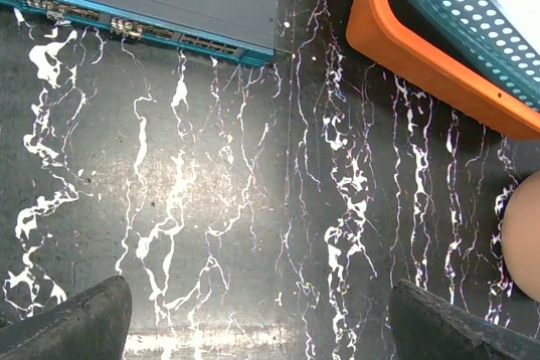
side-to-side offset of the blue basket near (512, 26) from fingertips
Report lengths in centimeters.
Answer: Right: 24.8 centimeters
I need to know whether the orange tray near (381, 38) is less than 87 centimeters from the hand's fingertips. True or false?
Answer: True
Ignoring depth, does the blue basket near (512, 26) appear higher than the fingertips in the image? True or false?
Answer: True
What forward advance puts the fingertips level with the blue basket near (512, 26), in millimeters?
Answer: 349 millimeters
